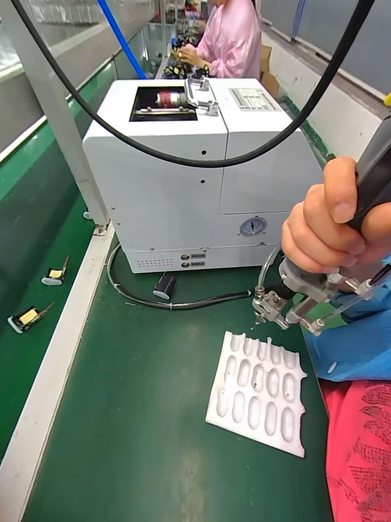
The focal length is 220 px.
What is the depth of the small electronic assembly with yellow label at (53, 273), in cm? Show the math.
Endpoints: (68, 256), (47, 285)
True size ≈ 7.9 cm
Apparent size = sqrt((68 - 47)^2 + (285 - 256)^2) = 36 px
Depth = focal length * true size / apparent size = 220 * 7.9 / 36 = 48.3 cm
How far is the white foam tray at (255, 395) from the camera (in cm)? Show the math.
Endpoints: (270, 338), (246, 437)
True size ≈ 15.7 cm
Apparent size = sqrt((270 - 246)^2 + (437 - 338)^2) = 102 px
Depth = focal length * true size / apparent size = 220 * 15.7 / 102 = 33.9 cm
